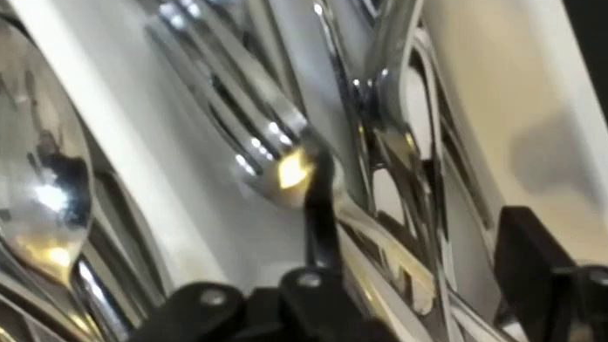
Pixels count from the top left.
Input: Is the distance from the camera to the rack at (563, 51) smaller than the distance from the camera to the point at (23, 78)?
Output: yes
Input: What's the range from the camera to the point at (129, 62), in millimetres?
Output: 153 millimetres
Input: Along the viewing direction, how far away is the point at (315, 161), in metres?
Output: 0.164 metres
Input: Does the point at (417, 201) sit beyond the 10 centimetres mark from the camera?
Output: yes
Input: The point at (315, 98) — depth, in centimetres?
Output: 17.2 centimetres
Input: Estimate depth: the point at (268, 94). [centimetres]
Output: 16.5 centimetres
